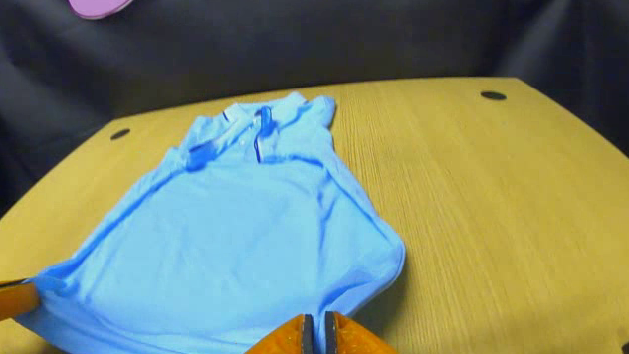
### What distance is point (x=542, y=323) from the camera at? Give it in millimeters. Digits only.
176

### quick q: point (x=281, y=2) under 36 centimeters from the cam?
No

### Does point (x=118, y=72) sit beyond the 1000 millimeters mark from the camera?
No

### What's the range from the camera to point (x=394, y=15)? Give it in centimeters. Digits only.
59.1

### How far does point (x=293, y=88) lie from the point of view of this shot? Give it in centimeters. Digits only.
71.2

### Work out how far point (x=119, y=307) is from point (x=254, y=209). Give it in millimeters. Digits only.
190

